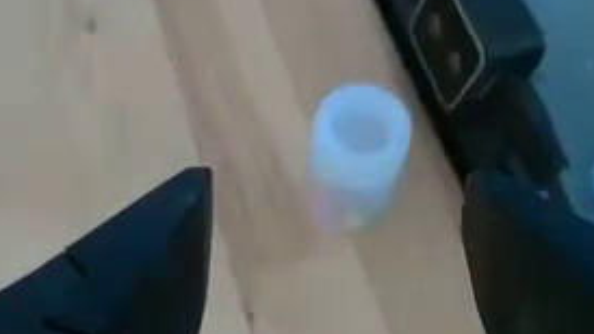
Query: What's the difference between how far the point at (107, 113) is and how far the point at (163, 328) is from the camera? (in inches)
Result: 8.4 inches.
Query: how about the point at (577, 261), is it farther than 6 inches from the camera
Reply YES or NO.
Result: NO.
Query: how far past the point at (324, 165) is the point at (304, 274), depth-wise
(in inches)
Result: 1.5 inches.
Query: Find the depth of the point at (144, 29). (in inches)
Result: 12.2 inches.
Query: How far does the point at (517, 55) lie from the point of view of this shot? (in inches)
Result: 9.8 inches.
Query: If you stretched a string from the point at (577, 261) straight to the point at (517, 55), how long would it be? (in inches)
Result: 7.4 inches.
